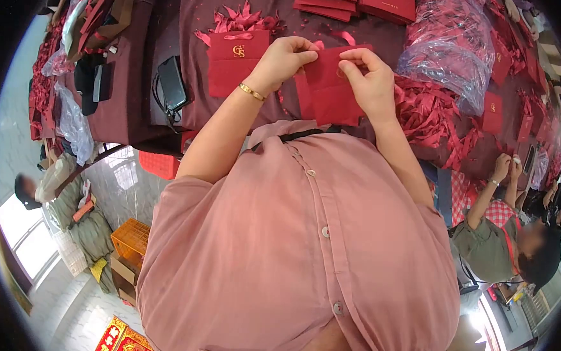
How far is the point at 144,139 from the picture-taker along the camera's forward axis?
591mm

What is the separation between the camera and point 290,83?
45.4 cm

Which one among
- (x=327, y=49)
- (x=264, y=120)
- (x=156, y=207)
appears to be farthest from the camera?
(x=264, y=120)

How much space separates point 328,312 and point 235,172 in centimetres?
19.3

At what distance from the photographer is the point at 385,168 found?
0.264 m

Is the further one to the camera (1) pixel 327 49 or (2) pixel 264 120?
(2) pixel 264 120

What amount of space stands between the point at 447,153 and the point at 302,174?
0.549m

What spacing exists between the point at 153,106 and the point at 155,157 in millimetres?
538

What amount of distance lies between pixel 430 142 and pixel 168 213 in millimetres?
606

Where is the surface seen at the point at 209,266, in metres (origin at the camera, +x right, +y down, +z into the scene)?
(-0.067, 0.084, 0.159)

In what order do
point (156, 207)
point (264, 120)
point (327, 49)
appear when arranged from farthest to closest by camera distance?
point (264, 120), point (327, 49), point (156, 207)

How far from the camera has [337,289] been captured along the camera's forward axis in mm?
136

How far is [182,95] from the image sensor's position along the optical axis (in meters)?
0.470

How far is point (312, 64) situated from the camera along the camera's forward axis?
0.954ft

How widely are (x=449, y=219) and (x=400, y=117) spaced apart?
662mm

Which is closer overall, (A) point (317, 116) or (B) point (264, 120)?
(A) point (317, 116)

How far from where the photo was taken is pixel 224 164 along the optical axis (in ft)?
0.934

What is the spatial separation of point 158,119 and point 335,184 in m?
0.584

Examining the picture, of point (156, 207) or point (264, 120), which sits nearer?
point (156, 207)

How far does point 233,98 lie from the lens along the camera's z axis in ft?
0.849

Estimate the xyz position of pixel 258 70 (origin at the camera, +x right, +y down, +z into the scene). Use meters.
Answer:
(-0.033, -0.149, 0.250)

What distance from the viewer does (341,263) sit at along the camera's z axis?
0.154 metres

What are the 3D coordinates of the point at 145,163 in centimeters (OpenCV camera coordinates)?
(-82.3, -7.0, 98.4)
